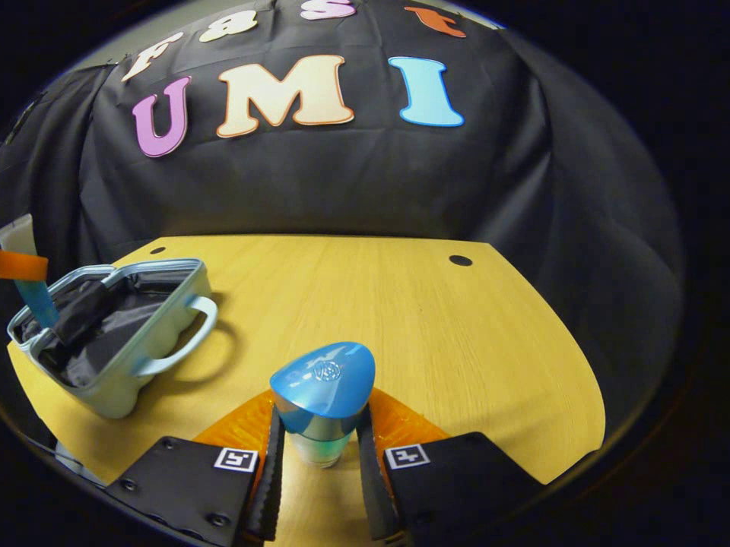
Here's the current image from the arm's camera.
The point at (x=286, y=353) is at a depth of 11.3 inches.
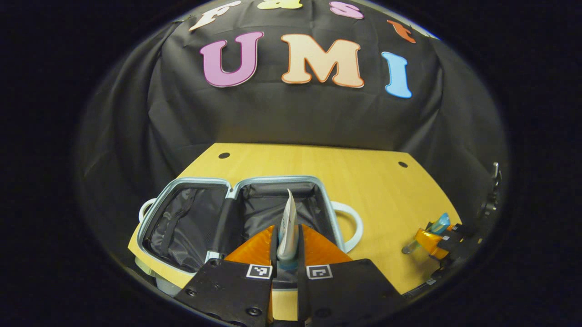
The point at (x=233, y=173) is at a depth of 20.3 inches.
